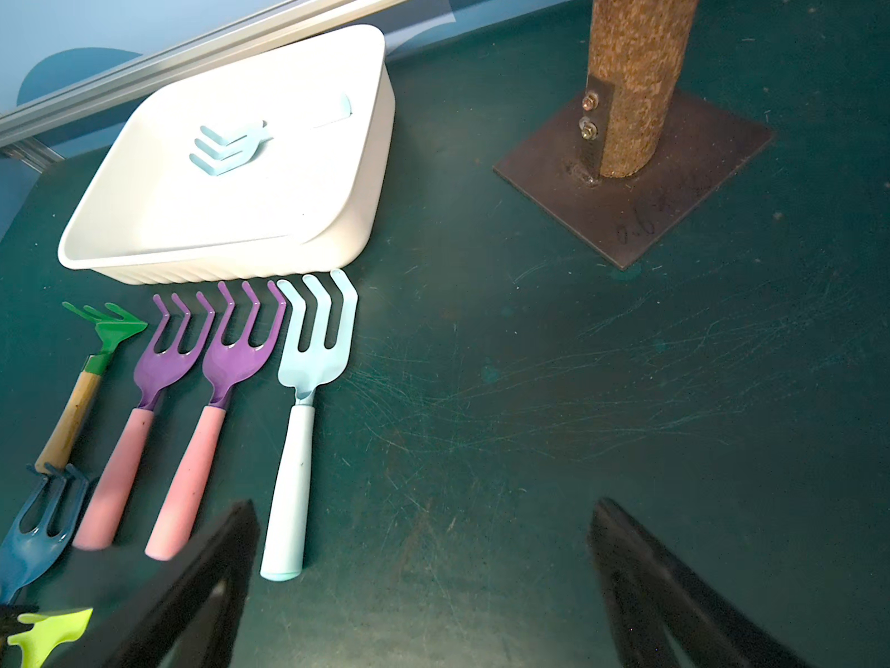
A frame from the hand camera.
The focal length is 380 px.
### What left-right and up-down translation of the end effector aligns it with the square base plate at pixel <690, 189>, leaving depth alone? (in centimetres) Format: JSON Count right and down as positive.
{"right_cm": 20.3, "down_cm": -4.4}

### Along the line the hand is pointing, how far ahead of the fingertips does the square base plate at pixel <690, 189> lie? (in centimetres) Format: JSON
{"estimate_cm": 22.7}

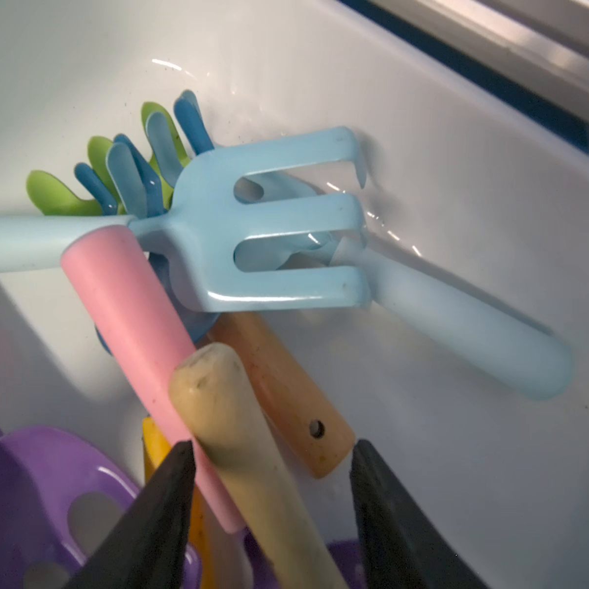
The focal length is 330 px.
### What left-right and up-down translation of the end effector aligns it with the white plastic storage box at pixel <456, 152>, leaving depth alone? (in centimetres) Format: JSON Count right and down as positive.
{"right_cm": 7.4, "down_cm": -7.2}

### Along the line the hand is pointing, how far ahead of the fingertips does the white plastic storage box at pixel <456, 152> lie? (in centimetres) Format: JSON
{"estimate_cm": 7.4}

